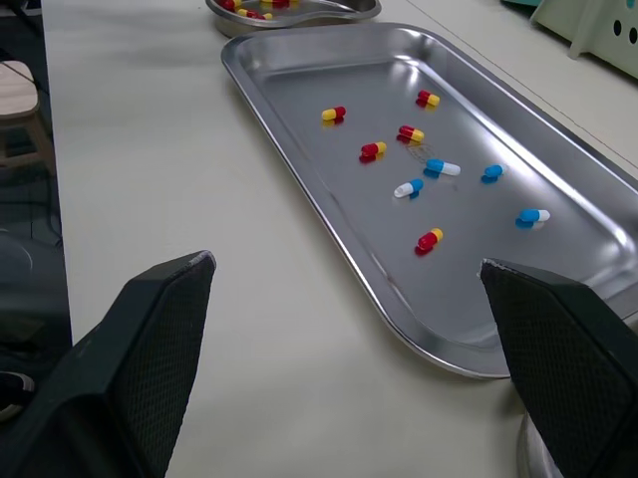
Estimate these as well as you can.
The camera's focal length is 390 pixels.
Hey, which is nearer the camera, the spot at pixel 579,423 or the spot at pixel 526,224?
spot at pixel 579,423
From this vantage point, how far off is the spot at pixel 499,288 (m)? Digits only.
0.094
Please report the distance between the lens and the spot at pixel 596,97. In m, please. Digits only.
0.369
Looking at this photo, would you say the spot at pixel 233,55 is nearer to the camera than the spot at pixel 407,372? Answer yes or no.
No.
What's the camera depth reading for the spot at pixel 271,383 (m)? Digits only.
0.163
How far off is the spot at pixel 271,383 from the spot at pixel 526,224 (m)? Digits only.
0.186
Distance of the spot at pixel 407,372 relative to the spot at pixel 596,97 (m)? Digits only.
0.358
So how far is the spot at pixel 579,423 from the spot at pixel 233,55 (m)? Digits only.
0.307
